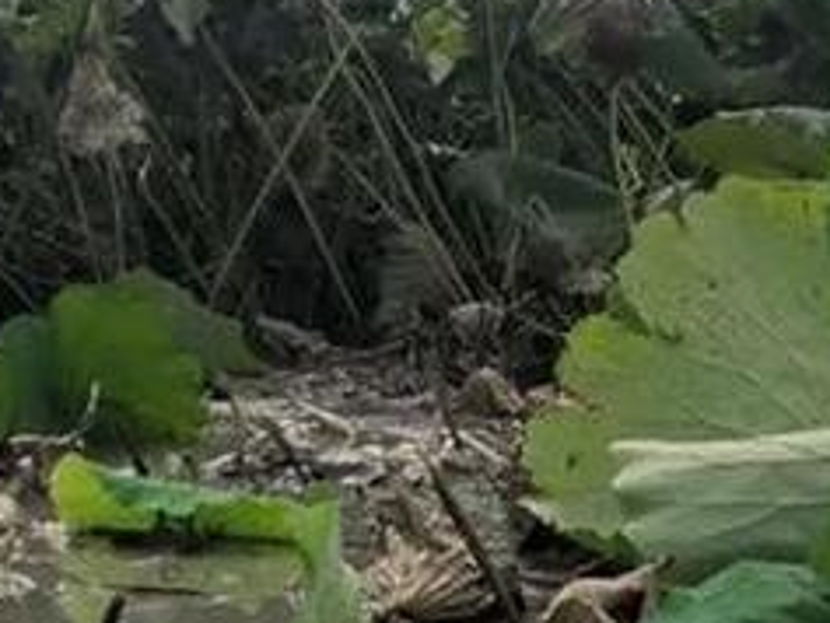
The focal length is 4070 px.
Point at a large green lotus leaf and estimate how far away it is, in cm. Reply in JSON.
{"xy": [702, 348], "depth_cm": 359.1}
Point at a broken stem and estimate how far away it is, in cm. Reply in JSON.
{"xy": [488, 572], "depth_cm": 345.6}
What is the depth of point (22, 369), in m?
5.32
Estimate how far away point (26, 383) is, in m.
5.33
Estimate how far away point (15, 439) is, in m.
5.27
